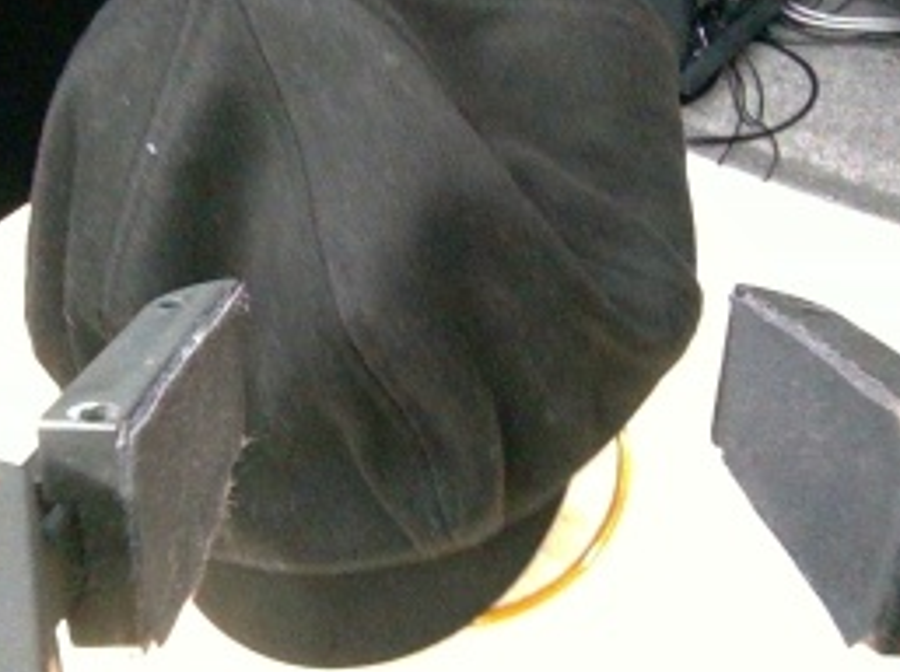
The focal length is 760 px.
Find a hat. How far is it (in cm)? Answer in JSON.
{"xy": [362, 124], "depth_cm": 15.8}
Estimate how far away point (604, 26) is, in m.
0.204
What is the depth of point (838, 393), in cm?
7.7
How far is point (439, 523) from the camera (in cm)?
19.2
